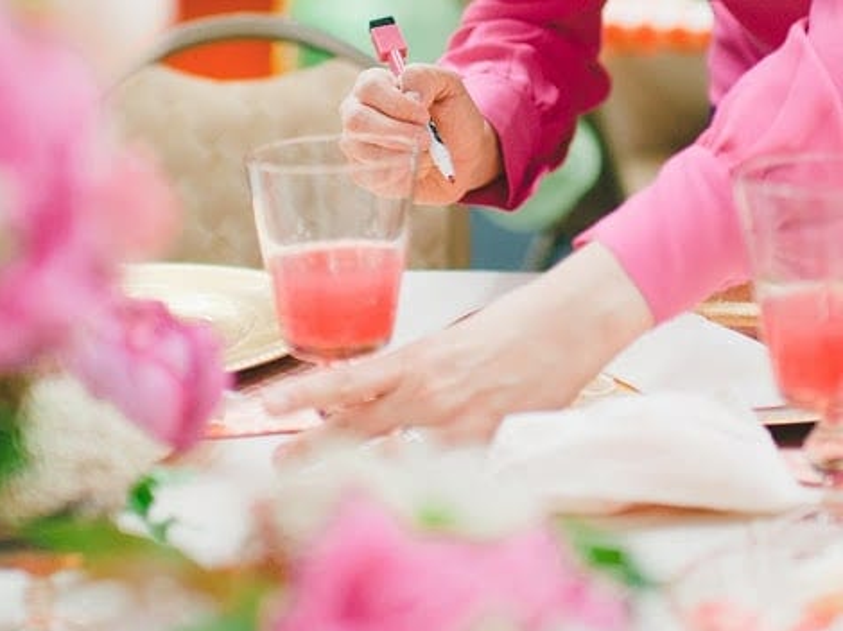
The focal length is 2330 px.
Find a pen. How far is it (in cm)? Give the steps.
Position in the image: (397, 65)
Endpoints: (377, 18), (452, 180)
Size in the image = sqrt((452 - 377)**2 + (180 - 18)**2) = 179 px
Actual size ~ 12.5 cm
Distance from the camera = focal length * actual size / size in the image = 2330 * 12.5 / 179 = 162.7 cm
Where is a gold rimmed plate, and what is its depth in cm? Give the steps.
Position in the image: (216, 305)
Endpoints: (128, 264), (287, 348)
Size in the image = sqrt((287 - 128)**2 + (348 - 264)**2) = 180 px
Actual size ~ 12.3 cm
Distance from the camera = focal length * actual size / size in the image = 2330 * 12.3 / 180 = 159.2 cm
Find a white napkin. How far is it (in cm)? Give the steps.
Position in the image: (648, 458)
Endpoints: (494, 447), (816, 493)
Size in the image = sqrt((816 - 494)**2 + (493 - 447)**2) = 325 px
Actual size ~ 16.8 cm
Distance from the camera = focal length * actual size / size in the image = 2330 * 16.8 / 325 = 120.4 cm
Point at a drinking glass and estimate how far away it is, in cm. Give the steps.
Position in the image: (334, 239)
Endpoints: (329, 135), (338, 359)
Size in the image = sqrt((338 - 329)**2 + (359 - 135)**2) = 224 px
Actual size ~ 12.7 cm
Distance from the camera = focal length * actual size / size in the image = 2330 * 12.7 / 224 = 132.1 cm
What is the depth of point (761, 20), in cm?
175.0
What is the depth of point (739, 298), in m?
1.667
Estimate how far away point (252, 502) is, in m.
0.921
